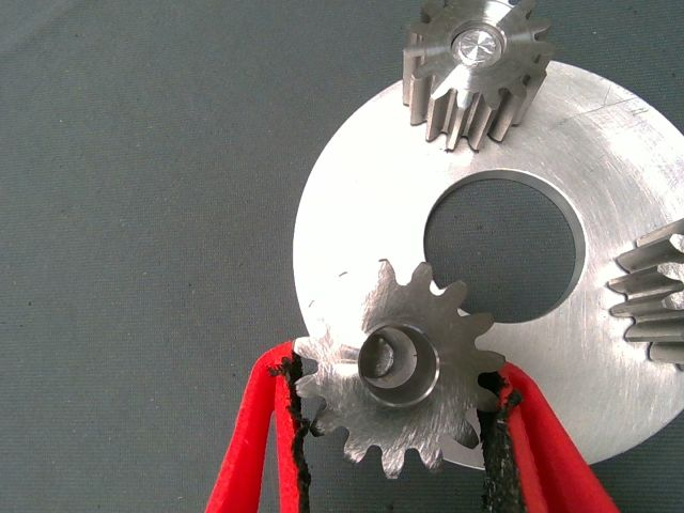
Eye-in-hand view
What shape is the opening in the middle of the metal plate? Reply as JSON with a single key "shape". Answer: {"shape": "circle"}
Determine the distance from the planetary gear at 401,369 to the disc at 353,230. Measure in centimeters. Answer: 6.4cm
Camera-to-planetary gear at 401,369 range (centimeters)? Answer: 7.9cm
Could you estimate how far the spot at pixel 314,356 is from the camera (centimeters)? Answer: 8.0cm
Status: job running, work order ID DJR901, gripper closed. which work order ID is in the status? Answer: The work order ID is DJR901.
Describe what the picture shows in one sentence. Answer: A red gripper with black-edged fingers holds a metal gear over a ring-shaped metal plate that has two more gears on it, all on a dark surface.
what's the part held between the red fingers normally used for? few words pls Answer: transmitting rotation and torque
how far away is the disc at 353,230 from the camera in this shot
Measure in centimeters. Answer: 13.4cm
